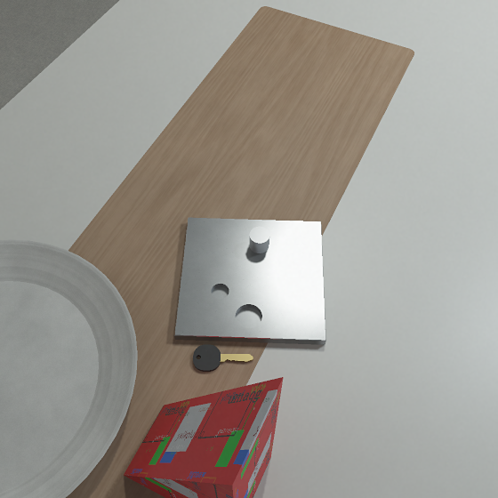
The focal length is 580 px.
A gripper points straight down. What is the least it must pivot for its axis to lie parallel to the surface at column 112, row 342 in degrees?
Approx. 64°.

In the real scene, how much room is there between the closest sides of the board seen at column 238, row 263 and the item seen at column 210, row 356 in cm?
Approx. 0.5 cm.

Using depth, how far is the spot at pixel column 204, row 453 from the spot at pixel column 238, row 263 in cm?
Approx. 23.1 cm.

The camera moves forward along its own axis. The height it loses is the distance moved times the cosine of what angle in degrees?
Approx. 34°.

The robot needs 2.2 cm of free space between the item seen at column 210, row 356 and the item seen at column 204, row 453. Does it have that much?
Yes.

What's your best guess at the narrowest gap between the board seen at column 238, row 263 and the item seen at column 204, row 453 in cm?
Approx. 5.8 cm.

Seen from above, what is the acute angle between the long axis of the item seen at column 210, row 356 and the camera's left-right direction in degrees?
Approx. 1°.

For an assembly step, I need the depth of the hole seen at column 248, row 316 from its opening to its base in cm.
Approx. 0.6 cm.

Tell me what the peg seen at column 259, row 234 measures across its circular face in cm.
Approx. 1.9 cm.

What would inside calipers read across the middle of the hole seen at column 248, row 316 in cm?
Approx. 2.4 cm.

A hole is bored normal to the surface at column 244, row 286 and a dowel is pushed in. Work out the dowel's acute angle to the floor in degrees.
Approx. 90°.

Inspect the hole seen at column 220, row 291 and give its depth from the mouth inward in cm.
Approx. 0.6 cm.

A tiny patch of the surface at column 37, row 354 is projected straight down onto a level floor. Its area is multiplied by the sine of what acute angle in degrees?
Approx. 90°.

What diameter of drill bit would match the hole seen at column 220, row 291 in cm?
Approx. 1.6 cm.

